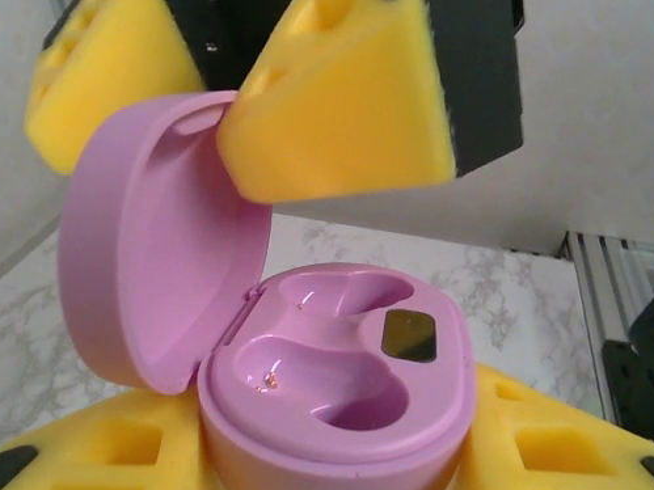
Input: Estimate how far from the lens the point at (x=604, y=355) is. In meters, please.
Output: Looks like 0.540 m.
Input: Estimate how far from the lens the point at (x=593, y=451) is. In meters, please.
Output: Looks like 0.062 m.
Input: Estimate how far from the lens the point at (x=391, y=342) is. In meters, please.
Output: Looks like 0.077 m.
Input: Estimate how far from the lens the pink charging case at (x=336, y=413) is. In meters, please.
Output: Looks like 0.070 m.
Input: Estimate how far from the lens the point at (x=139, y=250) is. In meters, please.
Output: Looks like 0.069 m.
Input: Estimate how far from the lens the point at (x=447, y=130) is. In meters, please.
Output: Looks like 0.084 m.
